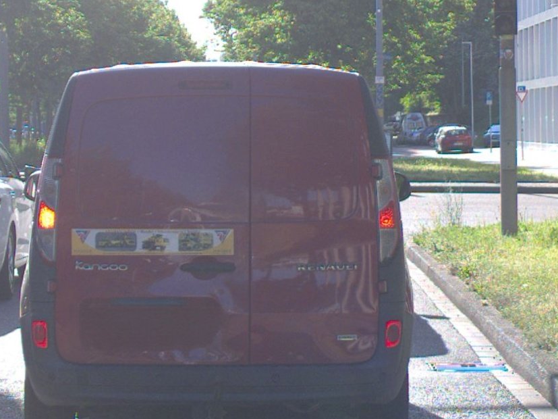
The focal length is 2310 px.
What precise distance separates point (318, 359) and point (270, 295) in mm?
346

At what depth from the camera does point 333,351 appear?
10004mm

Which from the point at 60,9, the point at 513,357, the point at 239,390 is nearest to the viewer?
the point at 239,390

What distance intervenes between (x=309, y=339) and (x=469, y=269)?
11959mm

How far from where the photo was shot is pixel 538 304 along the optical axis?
17.4 metres

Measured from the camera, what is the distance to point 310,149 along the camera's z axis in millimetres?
10001

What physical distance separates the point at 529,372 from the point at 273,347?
4948 mm

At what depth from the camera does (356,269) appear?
10021 mm

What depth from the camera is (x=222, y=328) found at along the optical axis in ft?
32.9

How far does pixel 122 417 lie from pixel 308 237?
1291mm

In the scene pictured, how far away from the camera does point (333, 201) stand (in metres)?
10.0

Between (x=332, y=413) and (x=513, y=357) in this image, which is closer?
(x=332, y=413)

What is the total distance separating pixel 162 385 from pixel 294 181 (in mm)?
1036

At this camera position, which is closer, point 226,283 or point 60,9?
point 226,283

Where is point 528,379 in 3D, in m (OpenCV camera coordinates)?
(1.53, 1.03, 14.23)

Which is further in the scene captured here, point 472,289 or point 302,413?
point 472,289

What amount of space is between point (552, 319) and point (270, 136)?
6.58 metres

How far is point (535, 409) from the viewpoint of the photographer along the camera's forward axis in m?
12.6

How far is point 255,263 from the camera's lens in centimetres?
998

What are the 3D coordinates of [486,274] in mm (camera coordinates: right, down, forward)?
(1840, 570, 20456)

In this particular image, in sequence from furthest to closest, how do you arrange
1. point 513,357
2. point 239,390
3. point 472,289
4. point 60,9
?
1. point 60,9
2. point 472,289
3. point 513,357
4. point 239,390

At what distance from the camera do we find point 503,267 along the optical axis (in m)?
21.3

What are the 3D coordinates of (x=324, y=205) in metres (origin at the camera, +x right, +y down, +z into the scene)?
(0.20, -0.02, 9.97)
